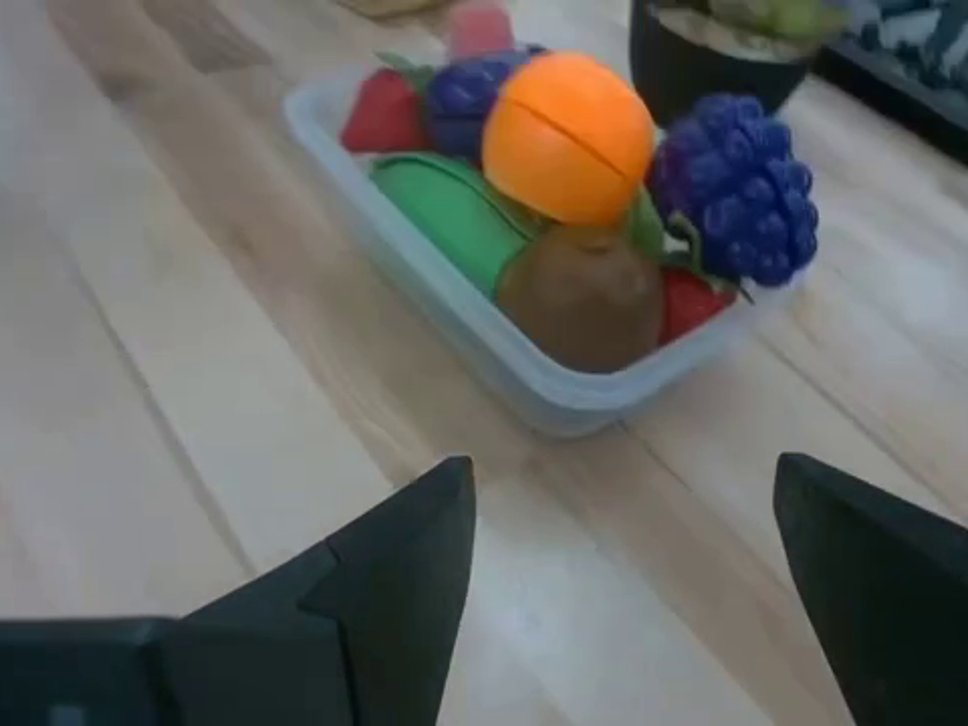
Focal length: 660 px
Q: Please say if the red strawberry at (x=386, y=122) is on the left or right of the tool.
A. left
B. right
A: A. left
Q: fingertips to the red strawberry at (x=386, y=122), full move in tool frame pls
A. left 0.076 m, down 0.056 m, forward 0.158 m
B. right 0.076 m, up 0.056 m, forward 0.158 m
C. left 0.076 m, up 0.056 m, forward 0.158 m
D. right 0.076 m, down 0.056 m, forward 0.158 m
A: C. left 0.076 m, up 0.056 m, forward 0.158 m
